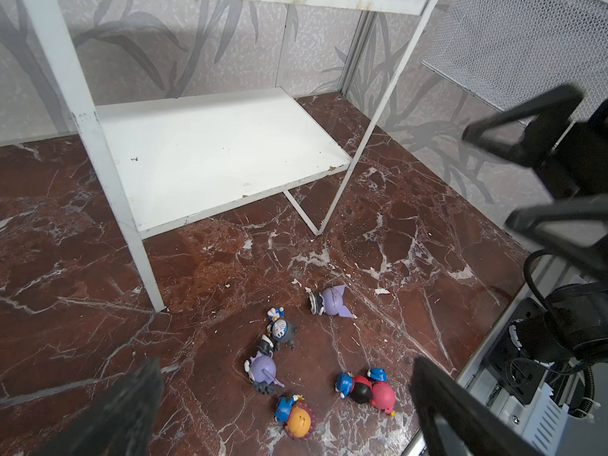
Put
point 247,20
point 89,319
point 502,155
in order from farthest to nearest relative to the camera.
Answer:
point 247,20 > point 89,319 > point 502,155

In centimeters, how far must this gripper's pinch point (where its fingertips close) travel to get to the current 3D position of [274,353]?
28.0

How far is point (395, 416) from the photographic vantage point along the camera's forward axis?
1.136 ft

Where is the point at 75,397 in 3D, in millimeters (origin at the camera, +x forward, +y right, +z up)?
(265, -252, -174)

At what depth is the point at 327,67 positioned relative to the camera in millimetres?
834

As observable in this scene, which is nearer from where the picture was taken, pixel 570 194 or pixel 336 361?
pixel 570 194

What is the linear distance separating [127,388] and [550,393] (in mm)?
593

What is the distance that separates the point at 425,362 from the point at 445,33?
0.809 meters

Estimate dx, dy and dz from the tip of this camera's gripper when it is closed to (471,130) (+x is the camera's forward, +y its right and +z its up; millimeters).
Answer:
(142, 154, 131)

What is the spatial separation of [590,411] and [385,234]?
0.386 meters

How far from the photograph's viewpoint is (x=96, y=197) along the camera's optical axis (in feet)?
1.344

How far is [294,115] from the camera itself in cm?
39.9

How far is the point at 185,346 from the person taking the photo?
1.061 feet

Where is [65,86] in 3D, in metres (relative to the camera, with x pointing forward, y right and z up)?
(0.120, -0.120, 0.067)

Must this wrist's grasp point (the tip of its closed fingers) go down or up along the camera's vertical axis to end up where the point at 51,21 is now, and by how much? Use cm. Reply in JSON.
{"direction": "up", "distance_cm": 13.4}

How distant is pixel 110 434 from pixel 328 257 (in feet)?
1.356

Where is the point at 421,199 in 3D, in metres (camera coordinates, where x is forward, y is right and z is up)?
(0.640, 0.281, 0.064)

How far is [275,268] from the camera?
1.392 ft

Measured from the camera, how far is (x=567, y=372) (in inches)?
17.62

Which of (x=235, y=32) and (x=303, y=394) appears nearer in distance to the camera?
(x=303, y=394)

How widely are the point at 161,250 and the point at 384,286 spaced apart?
0.379 metres

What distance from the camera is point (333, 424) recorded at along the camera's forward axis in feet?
1.055

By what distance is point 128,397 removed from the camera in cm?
7.2

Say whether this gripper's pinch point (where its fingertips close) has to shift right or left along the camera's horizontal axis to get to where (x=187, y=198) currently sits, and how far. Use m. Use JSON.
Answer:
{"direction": "left", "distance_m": 0.113}

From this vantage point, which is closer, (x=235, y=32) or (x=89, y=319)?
(x=89, y=319)

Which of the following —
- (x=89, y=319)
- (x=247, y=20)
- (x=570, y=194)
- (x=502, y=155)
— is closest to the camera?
(x=570, y=194)

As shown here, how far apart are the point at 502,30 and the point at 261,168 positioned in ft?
2.128
